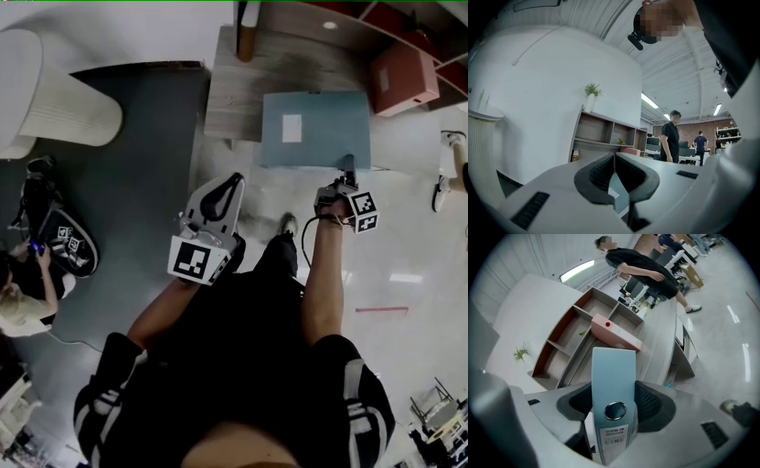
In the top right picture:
the small potted plant @ (590, 91)-the spot at pixel (649, 87) closer to camera: The small potted plant @ (590, 91).
depth reading for the spot at pixel (589, 150): 0.622 m.
depth diff the spot at pixel (622, 90) - the spot at pixel (629, 142): 0.155 m.
the spot at pixel (638, 103) distance from viewpoint: 1.122 m.
camera-to-spot at pixel (658, 116) distance: 4.339 m.
